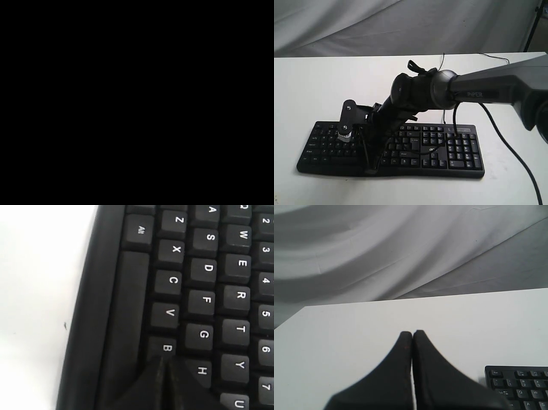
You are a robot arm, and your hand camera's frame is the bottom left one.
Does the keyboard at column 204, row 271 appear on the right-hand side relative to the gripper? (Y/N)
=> Y
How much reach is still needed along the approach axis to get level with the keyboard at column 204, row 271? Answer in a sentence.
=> Measured along the approach axis, the fingertips are short of the keyboard at column 204, row 271 by 41 millimeters.
